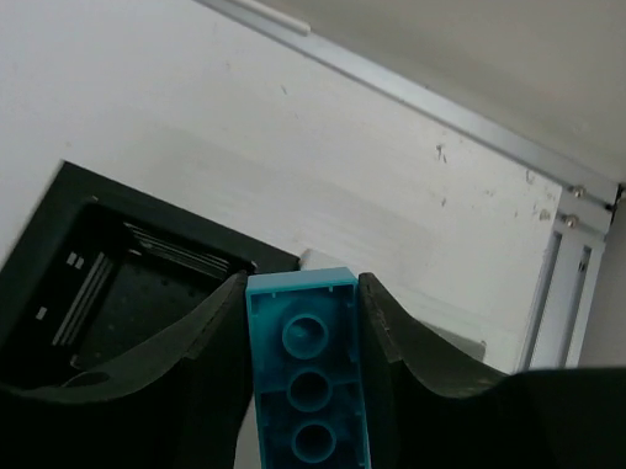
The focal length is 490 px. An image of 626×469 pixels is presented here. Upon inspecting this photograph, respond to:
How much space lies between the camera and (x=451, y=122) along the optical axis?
40.5 centimetres

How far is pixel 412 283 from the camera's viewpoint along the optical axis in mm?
356

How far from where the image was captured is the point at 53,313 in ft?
0.718

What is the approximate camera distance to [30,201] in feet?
1.042

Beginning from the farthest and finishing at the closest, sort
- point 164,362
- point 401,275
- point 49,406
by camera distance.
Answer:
point 401,275
point 164,362
point 49,406

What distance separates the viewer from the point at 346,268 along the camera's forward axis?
144mm

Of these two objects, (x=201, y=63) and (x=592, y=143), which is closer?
(x=201, y=63)

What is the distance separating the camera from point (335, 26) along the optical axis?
0.394 metres

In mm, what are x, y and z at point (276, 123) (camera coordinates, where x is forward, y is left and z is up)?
(363, 27, 83)

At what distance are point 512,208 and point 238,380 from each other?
12.87 inches

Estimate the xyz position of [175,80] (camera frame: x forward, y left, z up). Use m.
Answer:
(0.355, 0.101, 0.113)

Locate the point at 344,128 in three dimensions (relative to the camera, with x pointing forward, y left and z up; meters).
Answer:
(0.373, -0.024, 0.082)

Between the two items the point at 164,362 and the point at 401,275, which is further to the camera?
the point at 401,275

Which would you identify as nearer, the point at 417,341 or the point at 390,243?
the point at 417,341

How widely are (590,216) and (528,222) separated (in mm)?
81

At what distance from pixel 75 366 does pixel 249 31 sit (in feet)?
0.876

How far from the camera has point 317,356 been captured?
135 mm

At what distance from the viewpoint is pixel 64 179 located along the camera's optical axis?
0.653 feet

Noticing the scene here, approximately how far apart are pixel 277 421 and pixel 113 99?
0.942 ft

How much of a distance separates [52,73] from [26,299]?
0.716 ft

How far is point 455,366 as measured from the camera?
0.257ft

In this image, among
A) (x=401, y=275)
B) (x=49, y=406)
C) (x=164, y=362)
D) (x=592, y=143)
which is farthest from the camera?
(x=592, y=143)

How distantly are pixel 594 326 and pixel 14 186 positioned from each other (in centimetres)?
45.4
